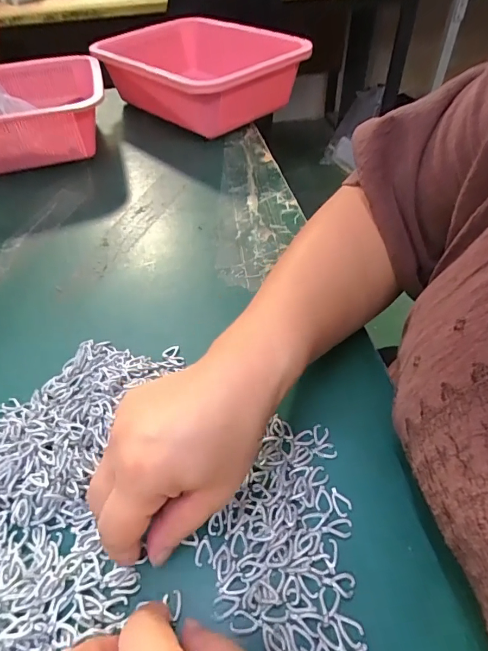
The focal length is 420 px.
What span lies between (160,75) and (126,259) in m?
0.274

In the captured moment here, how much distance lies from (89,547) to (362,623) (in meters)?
0.148

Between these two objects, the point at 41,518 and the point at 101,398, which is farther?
the point at 101,398

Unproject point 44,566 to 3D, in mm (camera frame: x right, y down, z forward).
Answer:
(-110, 132, 230)

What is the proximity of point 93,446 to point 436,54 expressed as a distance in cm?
236.0

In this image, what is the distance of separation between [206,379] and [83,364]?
0.140m

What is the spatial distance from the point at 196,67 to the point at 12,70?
1.100 ft

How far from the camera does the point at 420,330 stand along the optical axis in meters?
0.235

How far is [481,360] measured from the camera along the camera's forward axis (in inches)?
7.41

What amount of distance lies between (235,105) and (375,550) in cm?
55.1

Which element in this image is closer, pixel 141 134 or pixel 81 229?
pixel 81 229

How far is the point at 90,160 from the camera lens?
55.9 cm

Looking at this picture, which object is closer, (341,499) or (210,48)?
(341,499)

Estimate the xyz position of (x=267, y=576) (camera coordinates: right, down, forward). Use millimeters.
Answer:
(12, 133, 228)

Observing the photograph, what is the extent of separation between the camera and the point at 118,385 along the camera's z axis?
29.8cm

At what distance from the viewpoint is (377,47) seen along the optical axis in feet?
7.595

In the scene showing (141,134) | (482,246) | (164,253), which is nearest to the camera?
(482,246)

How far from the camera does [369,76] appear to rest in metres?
2.450

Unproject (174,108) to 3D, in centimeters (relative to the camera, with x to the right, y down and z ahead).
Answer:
(-9.7, -30.2, 57.6)

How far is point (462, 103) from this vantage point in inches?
10.02

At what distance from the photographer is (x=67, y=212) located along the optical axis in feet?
1.578

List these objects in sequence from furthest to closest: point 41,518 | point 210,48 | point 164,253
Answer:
1. point 210,48
2. point 164,253
3. point 41,518

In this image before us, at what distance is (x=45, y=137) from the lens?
0.516 meters
